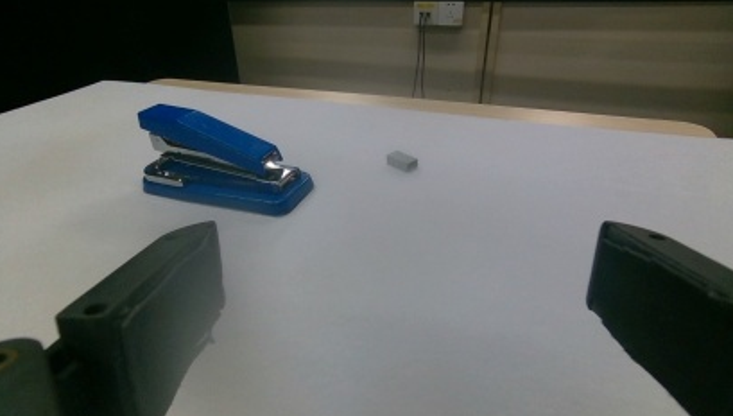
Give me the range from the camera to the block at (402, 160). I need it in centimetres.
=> 31.4 centimetres.
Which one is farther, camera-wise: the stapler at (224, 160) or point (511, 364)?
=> The stapler at (224, 160).
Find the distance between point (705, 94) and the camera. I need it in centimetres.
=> 124.0 centimetres.
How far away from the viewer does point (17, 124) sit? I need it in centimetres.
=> 45.2 centimetres.
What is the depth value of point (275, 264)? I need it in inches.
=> 9.0 inches.
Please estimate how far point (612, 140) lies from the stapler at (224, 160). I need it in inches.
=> 12.7 inches.
